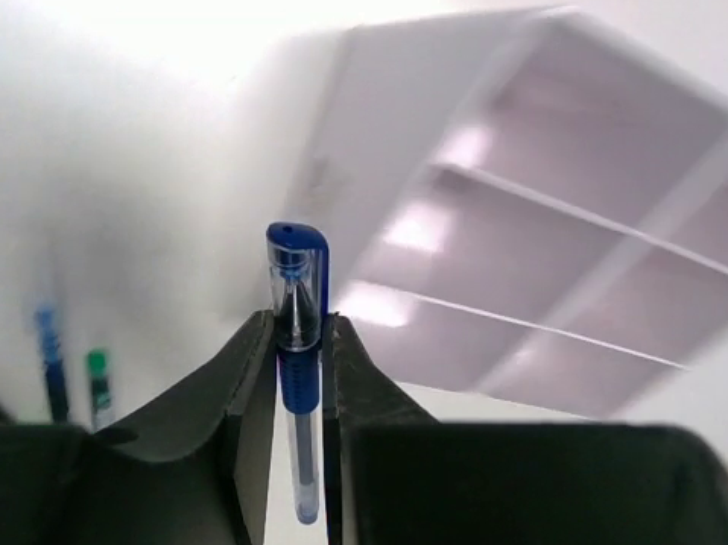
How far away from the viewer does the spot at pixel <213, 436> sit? ~3 in
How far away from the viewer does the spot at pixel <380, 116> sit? ~9 in
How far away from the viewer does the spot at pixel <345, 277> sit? ~9 in
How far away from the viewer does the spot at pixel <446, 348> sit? ~12 in
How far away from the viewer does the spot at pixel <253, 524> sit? ~4 in
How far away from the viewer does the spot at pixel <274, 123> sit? ~11 in
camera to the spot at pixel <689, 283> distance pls ~11 in
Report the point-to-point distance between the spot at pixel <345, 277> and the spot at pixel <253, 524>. ~5 in
